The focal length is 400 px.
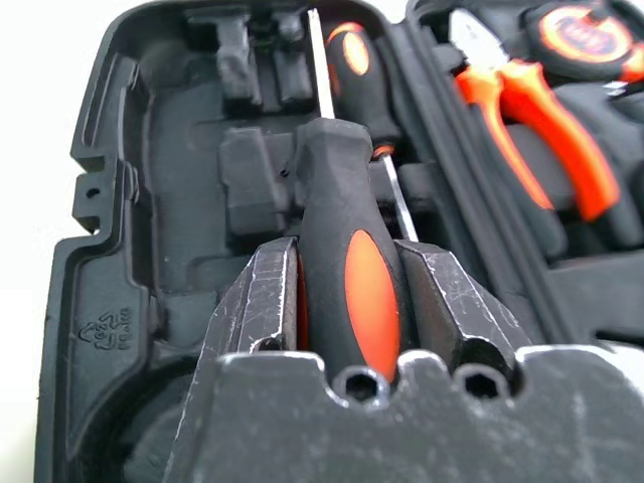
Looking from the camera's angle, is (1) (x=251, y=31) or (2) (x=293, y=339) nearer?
(2) (x=293, y=339)

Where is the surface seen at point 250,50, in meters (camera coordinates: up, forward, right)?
(0.095, 0.197, -0.033)

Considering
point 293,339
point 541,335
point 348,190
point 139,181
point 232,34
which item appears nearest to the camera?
point 293,339

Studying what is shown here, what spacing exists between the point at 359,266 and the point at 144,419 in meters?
0.083

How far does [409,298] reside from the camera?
0.083 metres

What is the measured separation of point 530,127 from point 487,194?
2.21 inches

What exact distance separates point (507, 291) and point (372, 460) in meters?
0.109

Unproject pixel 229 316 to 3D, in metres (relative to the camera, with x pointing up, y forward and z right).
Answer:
(-0.013, 0.068, -0.015)

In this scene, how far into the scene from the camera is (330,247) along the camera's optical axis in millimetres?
86

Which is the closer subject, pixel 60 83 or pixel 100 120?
pixel 100 120

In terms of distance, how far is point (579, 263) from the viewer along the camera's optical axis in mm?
146

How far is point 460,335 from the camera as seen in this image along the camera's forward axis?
61 millimetres

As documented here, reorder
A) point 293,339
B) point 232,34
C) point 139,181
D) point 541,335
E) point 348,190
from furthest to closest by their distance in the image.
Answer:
point 232,34 → point 139,181 → point 541,335 → point 348,190 → point 293,339

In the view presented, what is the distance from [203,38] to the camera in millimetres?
209

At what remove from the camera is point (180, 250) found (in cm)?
15.7

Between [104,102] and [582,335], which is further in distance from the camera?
[104,102]

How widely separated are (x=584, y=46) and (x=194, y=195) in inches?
8.27

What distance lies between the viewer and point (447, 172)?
0.514ft

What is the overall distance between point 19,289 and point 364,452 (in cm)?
16.8

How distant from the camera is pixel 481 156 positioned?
0.163m

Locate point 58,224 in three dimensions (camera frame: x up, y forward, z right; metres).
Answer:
(0.007, 0.172, -0.112)

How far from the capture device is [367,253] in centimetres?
8.4

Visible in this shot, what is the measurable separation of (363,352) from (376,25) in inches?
7.60
